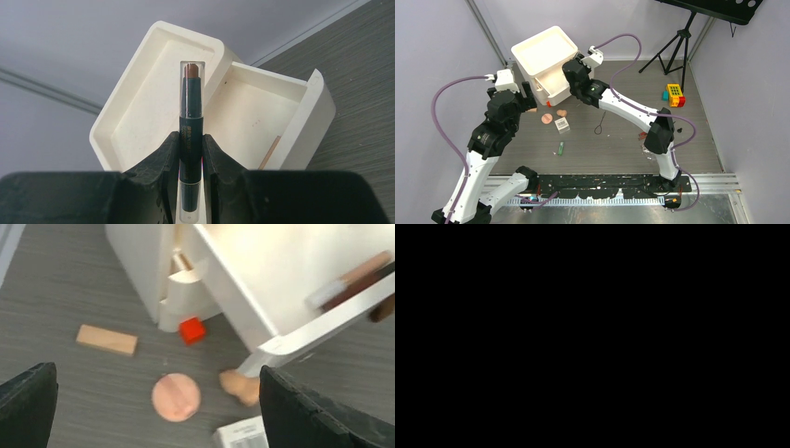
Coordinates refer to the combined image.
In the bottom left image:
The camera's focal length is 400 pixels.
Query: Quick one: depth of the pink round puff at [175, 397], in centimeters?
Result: 48.8 cm
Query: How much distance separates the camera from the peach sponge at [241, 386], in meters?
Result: 0.483 m
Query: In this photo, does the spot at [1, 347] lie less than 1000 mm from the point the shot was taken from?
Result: Yes
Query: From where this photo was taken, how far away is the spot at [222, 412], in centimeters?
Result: 49.9 cm
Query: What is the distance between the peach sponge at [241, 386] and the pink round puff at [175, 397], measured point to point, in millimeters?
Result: 80 mm
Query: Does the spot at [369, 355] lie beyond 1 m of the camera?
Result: No
